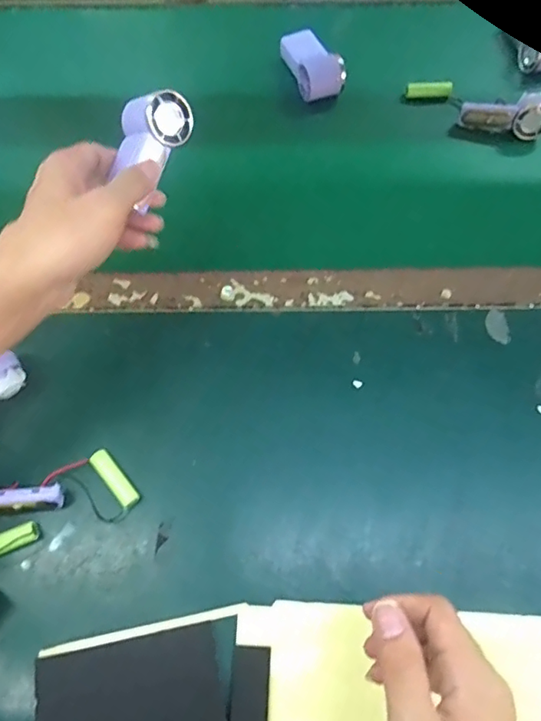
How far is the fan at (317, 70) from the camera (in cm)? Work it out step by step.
Edge pixels: (298, 31), (332, 97)
Real span ≈ 8.4 cm
Span in the image = √((332 − 298)² + (97 − 31)²) = 74 px
Focal length ≈ 530 px
Depth = focal length × real span / span in the image = 530 × 8.4 / 74 = 60.2 cm
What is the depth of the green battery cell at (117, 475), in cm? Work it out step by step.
Edge pixels: (94, 452), (134, 505)
Real span ≈ 5.3 cm
Span in the image = √((134 − 94)² + (505 − 452)²) = 66 px
Depth = focal length × real span / span in the image = 530 × 5.3 / 66 = 42.6 cm
